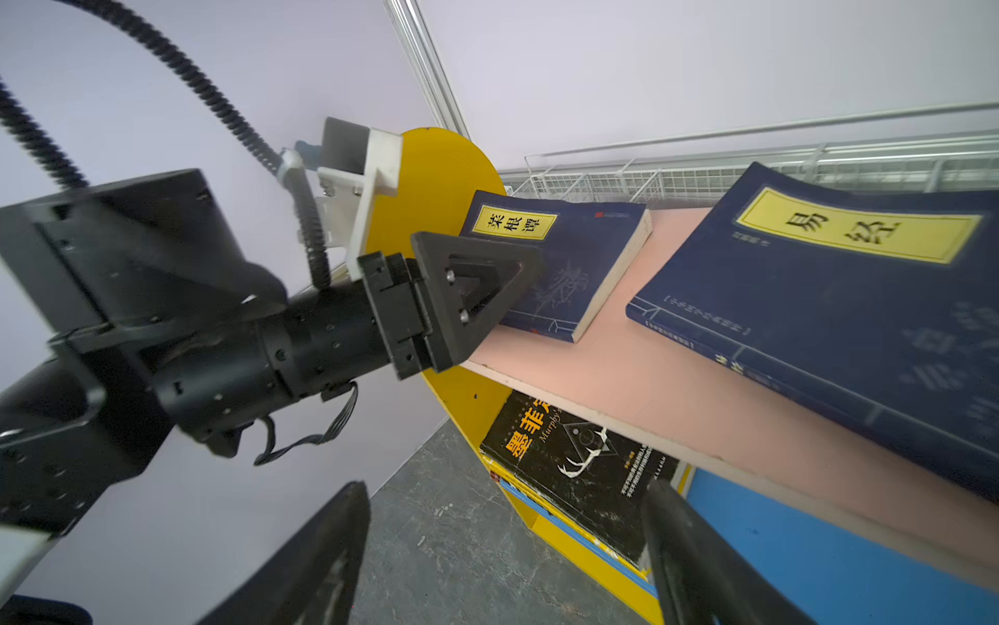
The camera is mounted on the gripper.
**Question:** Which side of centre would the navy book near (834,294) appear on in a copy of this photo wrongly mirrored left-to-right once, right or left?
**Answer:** left

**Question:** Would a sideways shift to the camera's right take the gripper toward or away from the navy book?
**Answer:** toward

